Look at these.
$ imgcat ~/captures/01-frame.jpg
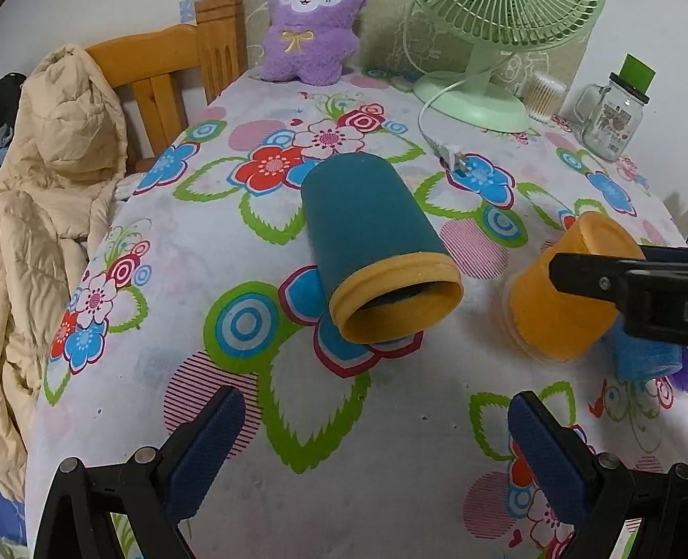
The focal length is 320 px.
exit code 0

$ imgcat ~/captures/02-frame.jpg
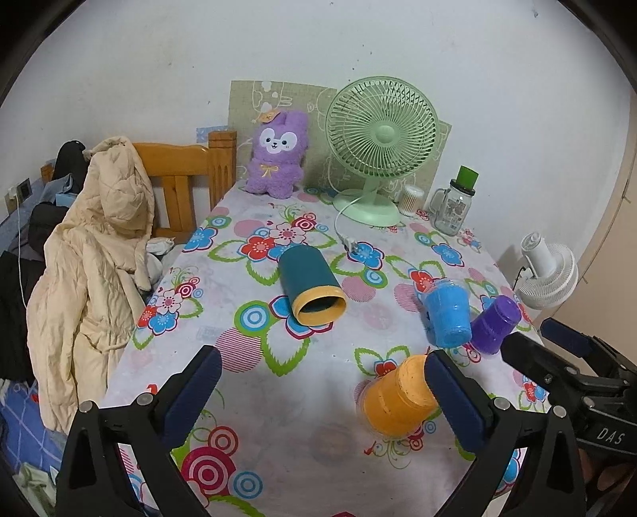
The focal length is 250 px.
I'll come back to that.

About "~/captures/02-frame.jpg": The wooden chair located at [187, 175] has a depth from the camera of 578 mm.
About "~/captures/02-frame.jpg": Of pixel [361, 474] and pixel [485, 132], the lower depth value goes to pixel [361, 474].
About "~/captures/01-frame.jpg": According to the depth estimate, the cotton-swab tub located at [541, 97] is 364 mm from the camera.
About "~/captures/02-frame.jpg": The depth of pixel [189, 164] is 554 mm.
